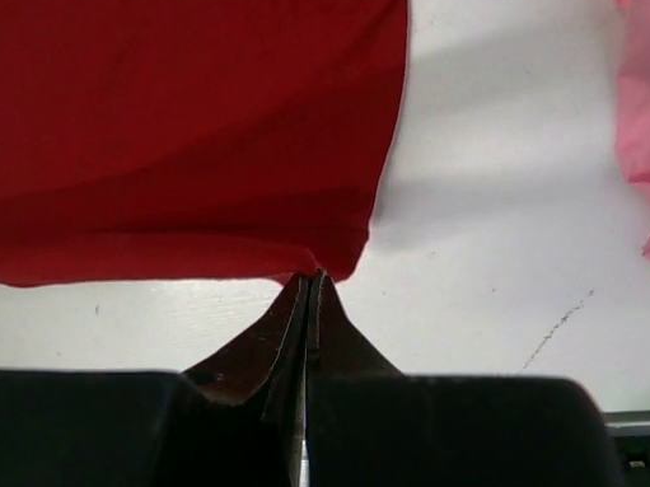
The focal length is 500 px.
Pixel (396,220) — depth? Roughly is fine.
Pixel (396,220) lies at roughly 0.30 m from the camera.
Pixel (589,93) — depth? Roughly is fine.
Pixel (589,93) lies at roughly 0.25 m from the camera.
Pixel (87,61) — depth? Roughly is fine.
Pixel (87,61) lies at roughly 0.29 m from the camera.
